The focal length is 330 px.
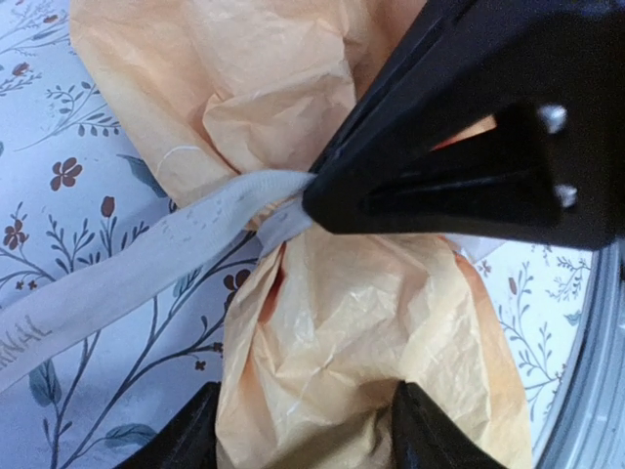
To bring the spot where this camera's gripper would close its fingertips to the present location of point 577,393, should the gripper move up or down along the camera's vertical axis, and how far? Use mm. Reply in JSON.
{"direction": "down", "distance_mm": 64}

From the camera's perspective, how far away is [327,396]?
85 millimetres

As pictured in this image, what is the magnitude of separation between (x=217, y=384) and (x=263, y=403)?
16 mm

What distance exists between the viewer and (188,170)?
0.339ft

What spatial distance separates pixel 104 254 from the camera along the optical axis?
0.376 ft

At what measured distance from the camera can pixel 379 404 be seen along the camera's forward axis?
89 millimetres

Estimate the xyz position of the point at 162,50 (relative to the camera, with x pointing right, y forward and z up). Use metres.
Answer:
(-0.060, 0.113, 0.074)

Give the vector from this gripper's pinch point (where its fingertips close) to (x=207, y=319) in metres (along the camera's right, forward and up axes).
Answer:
(-0.039, 0.025, 0.018)

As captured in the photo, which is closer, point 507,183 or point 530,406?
point 507,183

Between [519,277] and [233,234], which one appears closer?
[233,234]

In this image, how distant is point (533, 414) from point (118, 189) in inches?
9.74

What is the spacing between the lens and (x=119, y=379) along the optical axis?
0.10 m

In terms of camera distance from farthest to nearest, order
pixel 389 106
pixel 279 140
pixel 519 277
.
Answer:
pixel 519 277 > pixel 279 140 > pixel 389 106

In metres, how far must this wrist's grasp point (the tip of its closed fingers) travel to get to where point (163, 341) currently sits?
0.06

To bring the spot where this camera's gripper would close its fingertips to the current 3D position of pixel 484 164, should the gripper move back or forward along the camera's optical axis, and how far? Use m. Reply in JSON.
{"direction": "back", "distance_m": 0.019}

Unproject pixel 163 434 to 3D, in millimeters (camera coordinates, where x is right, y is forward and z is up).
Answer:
(-34, 62, -47)

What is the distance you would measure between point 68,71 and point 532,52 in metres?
0.21

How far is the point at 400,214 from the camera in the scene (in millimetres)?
76

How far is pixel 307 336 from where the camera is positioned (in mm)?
88

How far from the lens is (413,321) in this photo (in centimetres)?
8.9

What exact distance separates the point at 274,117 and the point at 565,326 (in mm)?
227

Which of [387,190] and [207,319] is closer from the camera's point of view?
[387,190]

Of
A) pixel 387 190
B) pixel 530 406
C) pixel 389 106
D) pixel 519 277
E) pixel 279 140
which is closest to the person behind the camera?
pixel 389 106

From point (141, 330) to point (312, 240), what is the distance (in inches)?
2.86

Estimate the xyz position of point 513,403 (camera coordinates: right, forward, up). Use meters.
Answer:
(0.075, 0.095, -0.063)

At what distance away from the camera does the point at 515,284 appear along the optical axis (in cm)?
17.3

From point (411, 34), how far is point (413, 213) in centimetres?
4.2
